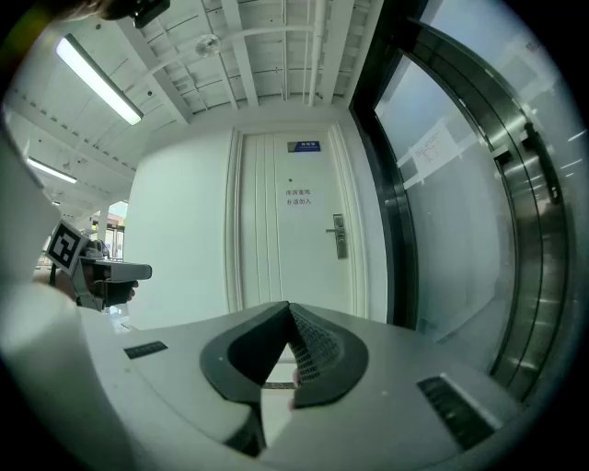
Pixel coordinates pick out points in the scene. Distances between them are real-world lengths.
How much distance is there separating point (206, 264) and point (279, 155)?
3.519ft

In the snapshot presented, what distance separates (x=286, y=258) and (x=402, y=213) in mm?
956

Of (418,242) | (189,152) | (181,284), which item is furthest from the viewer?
(189,152)

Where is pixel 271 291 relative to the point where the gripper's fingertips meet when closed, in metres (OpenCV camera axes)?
(-0.152, 0.362, 0.824)

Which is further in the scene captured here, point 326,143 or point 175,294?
point 326,143

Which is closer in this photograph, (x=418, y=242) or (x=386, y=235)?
(x=418, y=242)

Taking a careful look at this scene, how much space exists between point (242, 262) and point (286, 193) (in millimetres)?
621

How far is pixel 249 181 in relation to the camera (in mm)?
1077

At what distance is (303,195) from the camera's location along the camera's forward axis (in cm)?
106.7

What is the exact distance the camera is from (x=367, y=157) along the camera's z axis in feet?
3.69

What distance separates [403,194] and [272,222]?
1033 mm

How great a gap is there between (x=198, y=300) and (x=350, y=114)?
234.6 centimetres

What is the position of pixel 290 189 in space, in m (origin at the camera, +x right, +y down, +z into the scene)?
(-0.025, -0.346, 1.073)

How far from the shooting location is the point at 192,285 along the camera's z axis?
0.89 metres

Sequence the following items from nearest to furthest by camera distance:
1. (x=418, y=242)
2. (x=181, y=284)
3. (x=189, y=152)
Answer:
(x=418, y=242) < (x=181, y=284) < (x=189, y=152)

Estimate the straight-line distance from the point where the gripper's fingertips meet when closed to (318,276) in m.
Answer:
0.91

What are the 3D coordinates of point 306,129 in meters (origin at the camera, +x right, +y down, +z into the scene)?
(0.131, -1.010, 1.169)

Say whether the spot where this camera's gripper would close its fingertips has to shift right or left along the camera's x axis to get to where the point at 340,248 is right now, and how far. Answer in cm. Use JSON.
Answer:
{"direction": "right", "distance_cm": 35.1}

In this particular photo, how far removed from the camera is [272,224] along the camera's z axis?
1.02 m

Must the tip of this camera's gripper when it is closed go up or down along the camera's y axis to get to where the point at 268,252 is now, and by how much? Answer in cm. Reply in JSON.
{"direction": "down", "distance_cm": 9.0}

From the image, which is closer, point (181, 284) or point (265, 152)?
point (181, 284)

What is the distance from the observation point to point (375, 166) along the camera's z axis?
104.1 cm

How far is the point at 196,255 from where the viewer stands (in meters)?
0.93

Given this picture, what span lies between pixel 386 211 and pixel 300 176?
0.75 metres

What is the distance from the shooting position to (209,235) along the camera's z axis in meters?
0.96

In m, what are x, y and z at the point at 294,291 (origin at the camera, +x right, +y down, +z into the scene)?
(0.010, 0.413, 0.934)

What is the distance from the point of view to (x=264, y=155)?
1.13 meters
